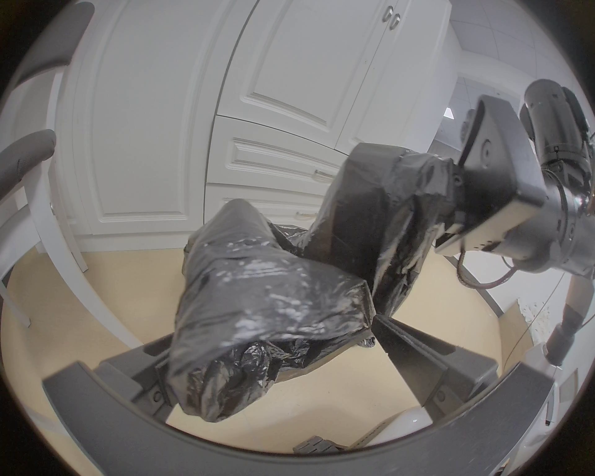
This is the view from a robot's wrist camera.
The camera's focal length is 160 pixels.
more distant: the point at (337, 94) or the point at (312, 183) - The point at (312, 183)
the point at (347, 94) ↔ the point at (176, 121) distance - 50.7cm
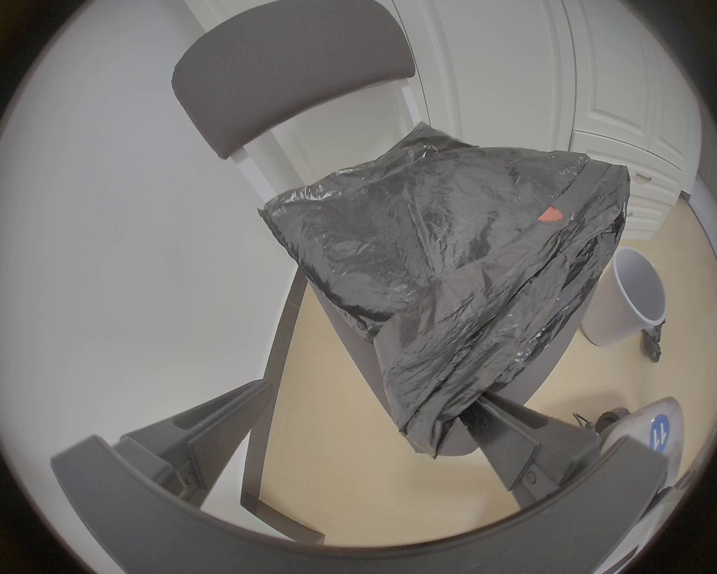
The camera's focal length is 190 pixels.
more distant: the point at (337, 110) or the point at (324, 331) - The point at (324, 331)
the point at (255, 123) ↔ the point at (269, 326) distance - 64.4cm
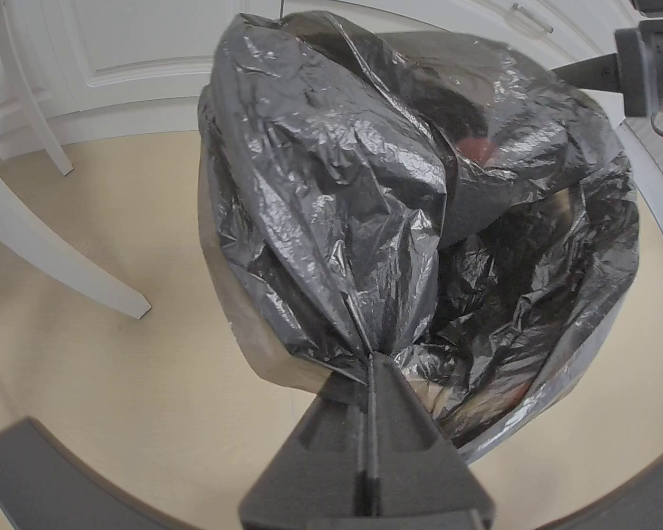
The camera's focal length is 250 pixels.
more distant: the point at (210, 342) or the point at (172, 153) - The point at (172, 153)
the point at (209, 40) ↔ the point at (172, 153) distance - 21.6cm
